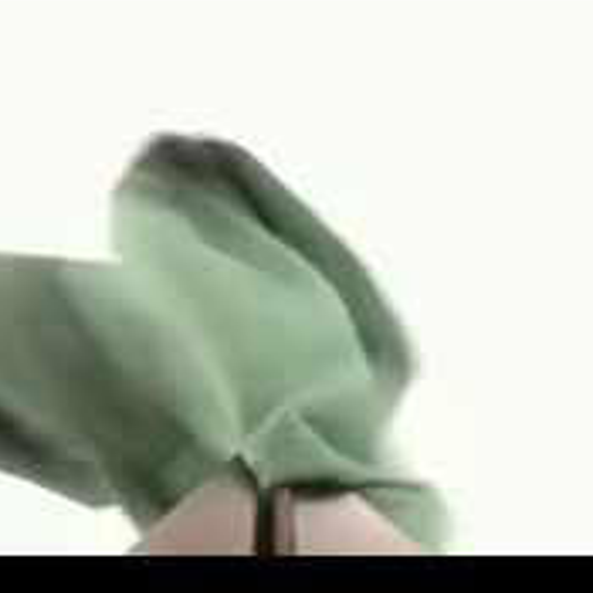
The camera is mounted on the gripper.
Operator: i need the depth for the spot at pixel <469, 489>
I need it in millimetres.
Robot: 434 mm
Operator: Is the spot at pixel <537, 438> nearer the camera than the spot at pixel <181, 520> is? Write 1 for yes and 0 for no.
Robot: 0
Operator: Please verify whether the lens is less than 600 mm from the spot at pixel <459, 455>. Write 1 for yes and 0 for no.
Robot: 1
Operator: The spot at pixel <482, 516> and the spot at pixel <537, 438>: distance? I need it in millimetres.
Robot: 52 mm
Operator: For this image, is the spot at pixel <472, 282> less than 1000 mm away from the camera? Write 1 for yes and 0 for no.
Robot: 1
